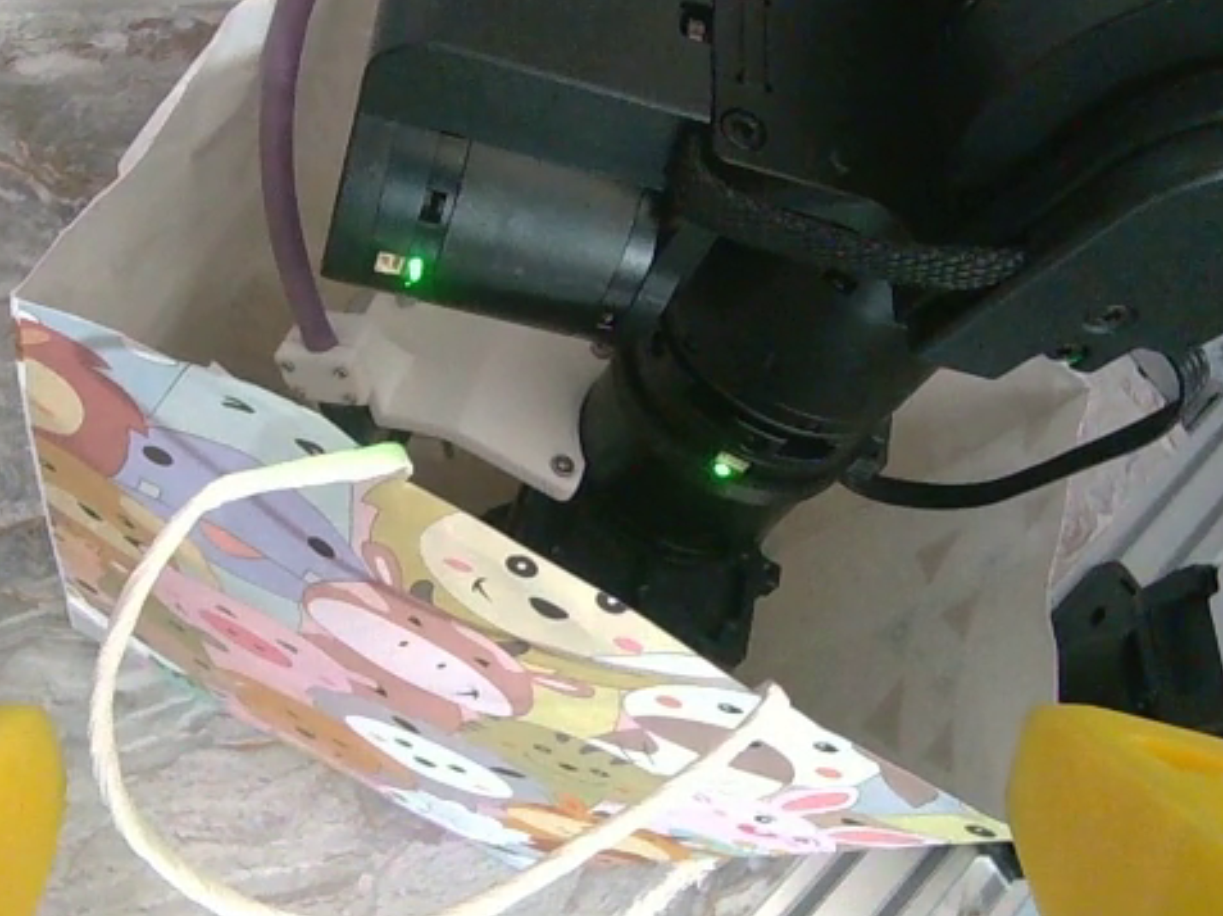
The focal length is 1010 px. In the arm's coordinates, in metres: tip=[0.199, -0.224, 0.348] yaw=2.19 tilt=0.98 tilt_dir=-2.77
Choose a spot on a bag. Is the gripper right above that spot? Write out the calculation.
Bag: at (367, 624)
Where the gripper would land: (224, 873)
Error right in the picture ≈ 0.008 m
Error up in the picture ≈ 0.044 m
Picture right, in the arm's axes = (cos(yaw), sin(yaw)) = (cos(2.19), sin(2.19)) = (-0.580, 0.814)
Picture up, in the arm's axes = (-sin(yaw), cos(yaw)) = (-0.814, -0.580)
Move = error right · picture right + error up · picture up = 0.008 · (-0.580, 0.814) + 0.044 · (-0.814, -0.580) = (-0.040, -0.019) m
Goal = tip + move = (0.199, -0.224) + (-0.040, -0.019) = (0.159, -0.243) m
Length of the move = √((-0.040)² + (-0.019)²) = 0.044 m
Lined up (within 0.02 m)? 0.044 ≥ 0.02, so no
